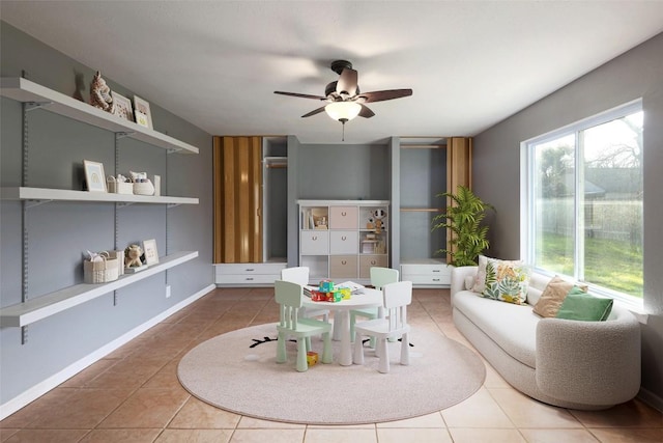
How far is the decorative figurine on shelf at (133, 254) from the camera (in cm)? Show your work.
Edges: (133, 244), (133, 267)
True size: about 21.7 cm
Size in the image = 267 - 244 = 23 px
Focal length: about 360 px
Distance from the camera = focal length * true size / size in the image = 360 * 21.7 / 23 = 339.7 cm
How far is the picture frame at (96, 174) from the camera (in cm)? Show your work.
Edges: (92, 161), (97, 192)
True size: about 25.3 cm
Size in the image = sqrt((97 - 92)^2 + (192 - 161)^2) = 31 px
Distance from the camera = focal length * true size / size in the image = 360 * 25.3 / 31 = 293.8 cm
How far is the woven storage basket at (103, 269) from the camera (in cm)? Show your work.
Edges: (83, 271), (119, 271)
True size: about 28.5 cm
Size in the image = 119 - 83 = 36 px
Distance from the camera = focal length * true size / size in the image = 360 * 28.5 / 36 = 285.0 cm
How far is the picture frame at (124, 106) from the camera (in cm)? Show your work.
Edges: (111, 90), (133, 121)
True size: about 34.6 cm
Size in the image = sqrt((133 - 111)^2 + (121 - 90)^2) = 38 px
Distance from the camera = focal length * true size / size in the image = 360 * 34.6 / 38 = 327.8 cm
